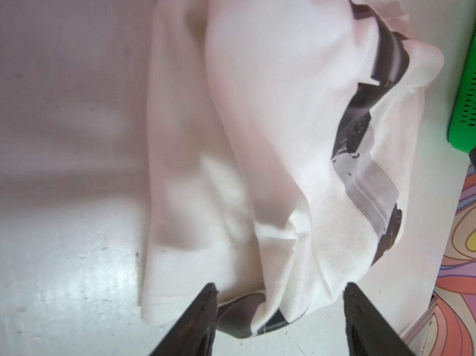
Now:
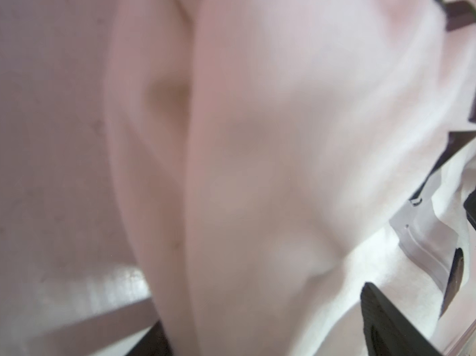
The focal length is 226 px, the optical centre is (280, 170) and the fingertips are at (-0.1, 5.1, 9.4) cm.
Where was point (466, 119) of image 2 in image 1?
[369, 76]
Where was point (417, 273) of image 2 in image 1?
[359, 217]
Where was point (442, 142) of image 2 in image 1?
[354, 88]
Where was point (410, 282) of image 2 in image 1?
[352, 222]
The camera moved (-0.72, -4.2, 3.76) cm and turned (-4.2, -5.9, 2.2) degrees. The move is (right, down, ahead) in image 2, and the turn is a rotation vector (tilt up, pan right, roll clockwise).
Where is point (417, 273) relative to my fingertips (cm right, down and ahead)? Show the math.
In image 1: (359, 217)
Lens distortion: small
With the camera's turn undone = (359, 217) rotated by (4.2, 5.9, -2.2) degrees = (387, 198)
Disparity in y = 198 - 273 = -75 px
Pixels from centre = 198 - 170 = 28 px
Depth = (focal length * move down - pixels from centre * move ahead) / disparity = (226 * (-4.2) - 28 * 3.76) / (-75) = (-949.2 - 105.28) / (-75) = -1054.48 / (-75) = 14.1 cm
Right of the camera ~ 8.6 cm
Down from the camera ~ 6.0 cm
From the fingertips = (right, down, depth) - fingertips = (8.6, 6.0, 14.1) - (-0.1, 5.1, 9.4) = (8.7, 0.9, 4.7) cm
Between the fingers? no
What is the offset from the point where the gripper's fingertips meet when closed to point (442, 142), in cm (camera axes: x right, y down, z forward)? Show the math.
In image 1: (354, 88)
Lens distortion: small, but non-square pixels can throw off triangulation
Estimated depth ~ 7.7 cm
Right of the camera = (x - centre x) * depth / focal length = (442 - 280) * 7.7 / 226 = 5.5 cm
Down from the camera = (y - centre y) * depth / focal length = (142 - 170) * 7.7 / 226 = -1.0 cm
From the fingertips = (right, down, depth) - fingertips = (5.5, -1.0, 7.7) - (-0.1, 5.1, 9.4) = (5.6, -6.1, -1.7) cm
Between the fingers? no
